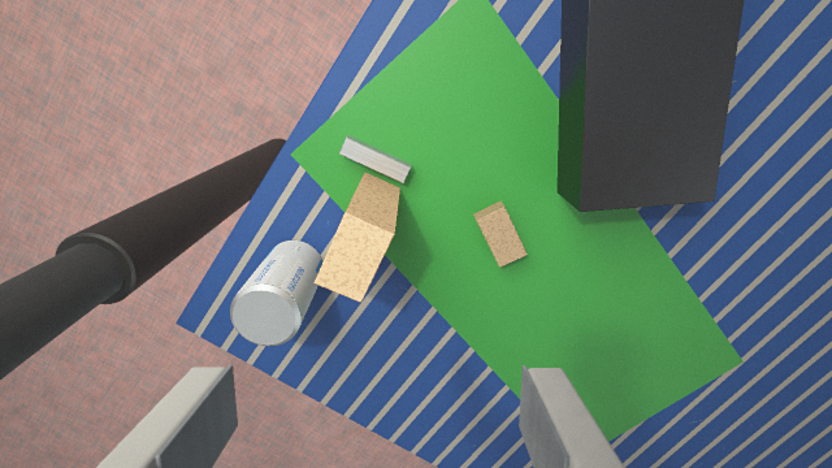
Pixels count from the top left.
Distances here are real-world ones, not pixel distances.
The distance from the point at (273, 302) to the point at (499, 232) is 0.24m.
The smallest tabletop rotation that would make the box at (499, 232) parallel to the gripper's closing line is 62°.
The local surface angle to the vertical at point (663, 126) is 90°.
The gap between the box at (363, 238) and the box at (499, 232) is 0.09m.
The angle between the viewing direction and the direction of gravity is 20°.
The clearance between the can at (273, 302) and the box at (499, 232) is 0.18m.
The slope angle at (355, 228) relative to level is 0°.
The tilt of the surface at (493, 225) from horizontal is 0°.
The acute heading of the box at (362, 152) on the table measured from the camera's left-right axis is 25°.
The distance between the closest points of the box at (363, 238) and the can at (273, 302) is 0.04m.
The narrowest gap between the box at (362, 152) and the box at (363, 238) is 0.01m.
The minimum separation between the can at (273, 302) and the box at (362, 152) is 0.12m.
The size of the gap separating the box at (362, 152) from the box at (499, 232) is 0.09m.
